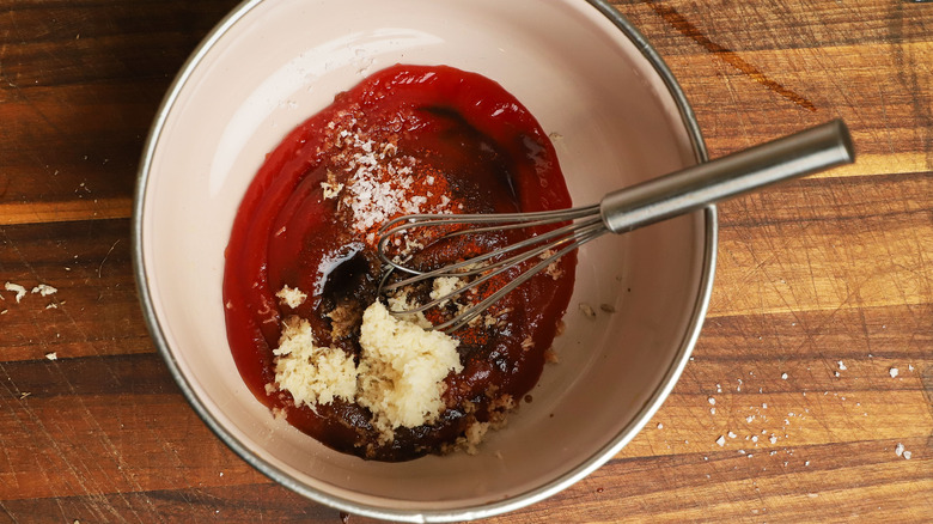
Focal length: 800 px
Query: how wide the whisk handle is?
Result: 14 millimeters.
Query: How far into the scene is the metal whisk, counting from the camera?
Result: 322 millimeters.
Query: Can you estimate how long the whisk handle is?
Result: 96 millimeters.
